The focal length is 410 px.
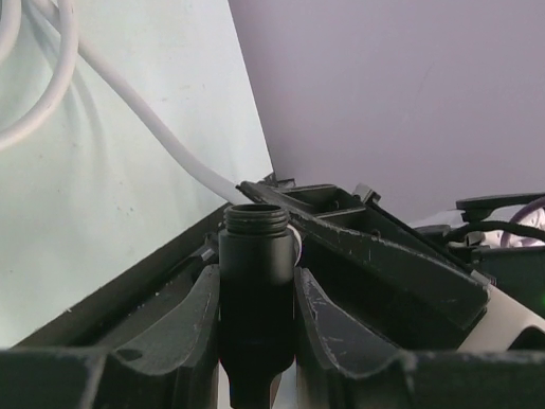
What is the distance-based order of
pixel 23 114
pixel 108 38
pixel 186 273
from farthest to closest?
pixel 186 273, pixel 108 38, pixel 23 114

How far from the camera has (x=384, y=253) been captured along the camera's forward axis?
200mm

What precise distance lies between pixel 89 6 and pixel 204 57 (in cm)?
22.0

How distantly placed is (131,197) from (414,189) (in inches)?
21.24

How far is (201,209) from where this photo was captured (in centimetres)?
57.0

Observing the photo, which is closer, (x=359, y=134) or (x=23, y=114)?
(x=23, y=114)

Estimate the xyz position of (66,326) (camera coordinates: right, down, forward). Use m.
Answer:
(-0.182, 0.108, 0.355)

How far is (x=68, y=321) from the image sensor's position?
0.36 m

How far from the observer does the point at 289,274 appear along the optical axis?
13.3 cm

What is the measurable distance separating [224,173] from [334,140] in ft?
0.89

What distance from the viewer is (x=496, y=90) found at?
0.69 metres

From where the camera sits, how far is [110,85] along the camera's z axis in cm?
45.0

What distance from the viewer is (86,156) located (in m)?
0.40

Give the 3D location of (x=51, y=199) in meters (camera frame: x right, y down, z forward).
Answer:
(-0.196, -0.004, 0.361)

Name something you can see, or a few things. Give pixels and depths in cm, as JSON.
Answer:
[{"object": "pale green table", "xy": [83, 239], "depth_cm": 38.6}, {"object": "black pipe fitting", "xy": [256, 324], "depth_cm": 12.7}]

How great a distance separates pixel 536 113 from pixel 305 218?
0.65 meters

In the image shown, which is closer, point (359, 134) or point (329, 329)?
point (329, 329)

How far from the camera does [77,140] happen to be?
39.8 cm
